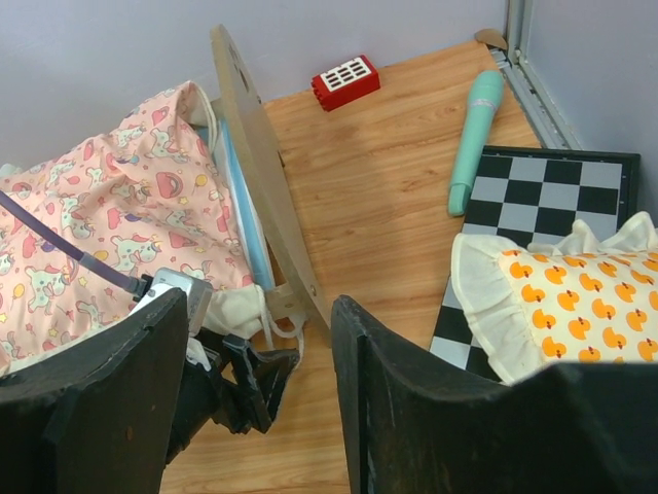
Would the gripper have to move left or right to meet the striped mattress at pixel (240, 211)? left
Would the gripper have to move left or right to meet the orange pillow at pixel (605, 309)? right
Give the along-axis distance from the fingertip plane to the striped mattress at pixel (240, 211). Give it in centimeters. 30
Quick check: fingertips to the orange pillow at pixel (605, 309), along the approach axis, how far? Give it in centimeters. 9
